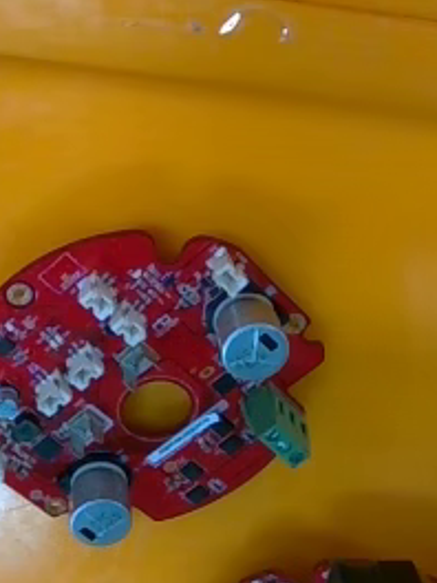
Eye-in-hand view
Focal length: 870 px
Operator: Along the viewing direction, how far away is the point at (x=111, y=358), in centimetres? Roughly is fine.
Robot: 22cm
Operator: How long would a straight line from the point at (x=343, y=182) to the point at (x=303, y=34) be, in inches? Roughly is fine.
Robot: 3in
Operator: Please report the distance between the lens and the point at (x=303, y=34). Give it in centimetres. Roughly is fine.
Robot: 14cm
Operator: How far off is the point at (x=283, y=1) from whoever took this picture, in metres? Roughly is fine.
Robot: 0.14m
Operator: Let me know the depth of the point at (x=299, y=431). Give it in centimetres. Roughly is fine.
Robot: 23cm
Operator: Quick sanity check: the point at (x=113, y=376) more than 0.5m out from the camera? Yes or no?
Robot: No
